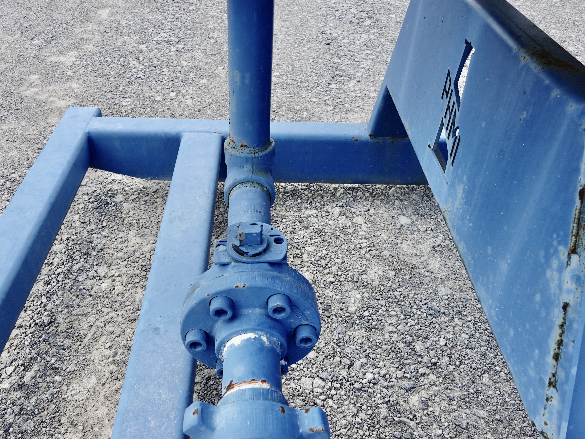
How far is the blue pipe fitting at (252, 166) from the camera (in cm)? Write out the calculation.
Edge pixels: (228, 136), (228, 204)
True span ≈ 10.5 cm
Apparent span = 204 − 136 = 68 px
Focal length ≈ 480 px
Distance = focal length × true span / apparent span = 480 × 10.5 / 68 = 74.1 cm
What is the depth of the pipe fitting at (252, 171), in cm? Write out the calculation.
Edge pixels: (228, 136), (228, 204)
True span ≈ 10.7 cm
Apparent span = 204 − 136 = 68 px
Distance = focal length × true span / apparent span = 480 × 10.7 / 68 = 75.5 cm
